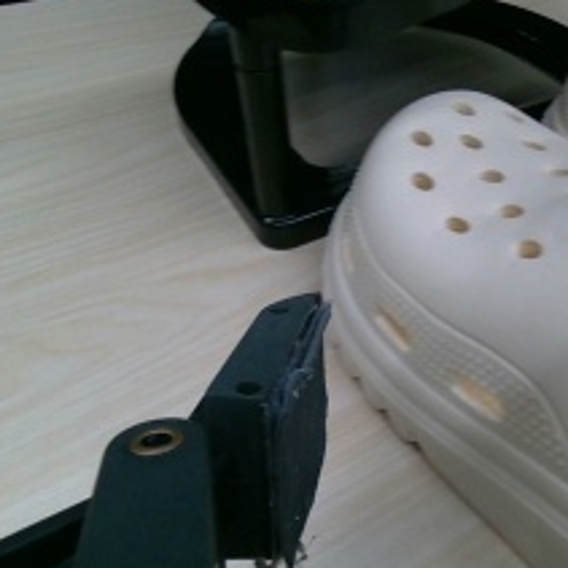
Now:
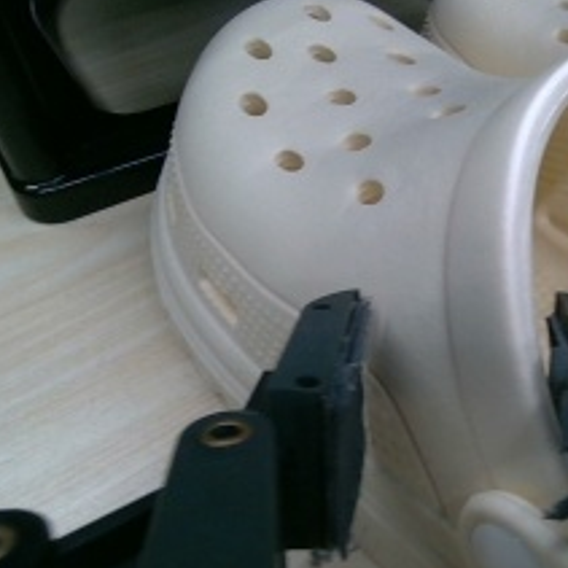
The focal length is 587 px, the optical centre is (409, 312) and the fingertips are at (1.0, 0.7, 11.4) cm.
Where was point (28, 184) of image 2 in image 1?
[267, 217]
